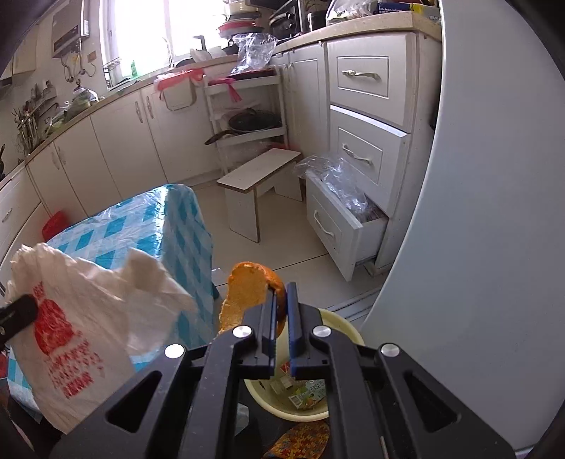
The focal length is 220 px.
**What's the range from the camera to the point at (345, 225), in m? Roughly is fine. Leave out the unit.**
0.55

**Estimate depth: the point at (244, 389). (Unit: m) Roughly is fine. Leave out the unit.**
0.48

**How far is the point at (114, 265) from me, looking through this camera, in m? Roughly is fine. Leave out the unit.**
0.29

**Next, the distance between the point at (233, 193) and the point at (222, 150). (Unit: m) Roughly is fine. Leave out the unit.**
0.37

